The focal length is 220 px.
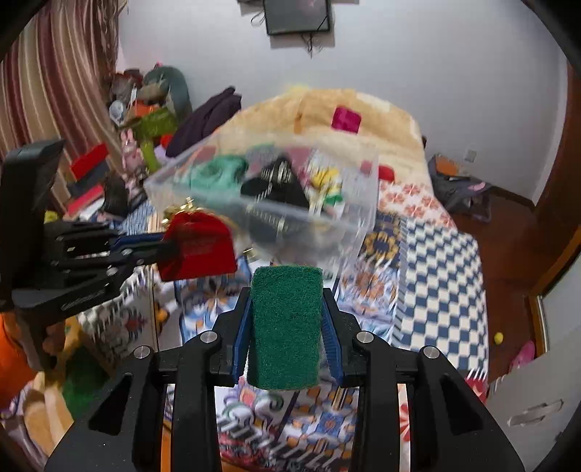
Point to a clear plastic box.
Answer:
[348,224]

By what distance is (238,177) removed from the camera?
0.28 meters

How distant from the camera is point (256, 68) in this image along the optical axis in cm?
118.8

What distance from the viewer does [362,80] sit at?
1.07 metres

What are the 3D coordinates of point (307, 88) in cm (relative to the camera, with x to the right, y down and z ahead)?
(15.1, -100.1, 122.7)

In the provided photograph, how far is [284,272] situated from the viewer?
0.352ft

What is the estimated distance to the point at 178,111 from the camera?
140.2cm

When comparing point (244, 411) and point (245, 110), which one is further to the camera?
point (245, 110)

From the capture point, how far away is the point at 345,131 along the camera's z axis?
0.58 m

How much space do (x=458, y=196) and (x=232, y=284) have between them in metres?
1.31

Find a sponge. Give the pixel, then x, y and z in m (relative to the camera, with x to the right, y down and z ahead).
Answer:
(284, 326), at (0.000, 0.040, 0.098)

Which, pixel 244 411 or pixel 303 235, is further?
pixel 303 235

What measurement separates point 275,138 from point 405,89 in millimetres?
1067

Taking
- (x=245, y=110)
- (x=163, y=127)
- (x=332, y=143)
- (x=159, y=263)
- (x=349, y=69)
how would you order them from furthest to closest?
(x=163, y=127)
(x=349, y=69)
(x=245, y=110)
(x=332, y=143)
(x=159, y=263)

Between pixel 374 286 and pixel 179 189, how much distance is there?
8.81 inches

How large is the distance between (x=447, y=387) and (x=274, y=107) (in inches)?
31.24

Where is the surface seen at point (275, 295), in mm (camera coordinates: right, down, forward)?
(-4, 25, 103)

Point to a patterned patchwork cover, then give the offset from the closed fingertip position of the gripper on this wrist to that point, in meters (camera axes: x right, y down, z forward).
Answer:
(435, 261), offset (0.182, -0.011, 0.096)

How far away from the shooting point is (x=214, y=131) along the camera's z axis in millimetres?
748

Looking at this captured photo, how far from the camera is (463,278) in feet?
0.67
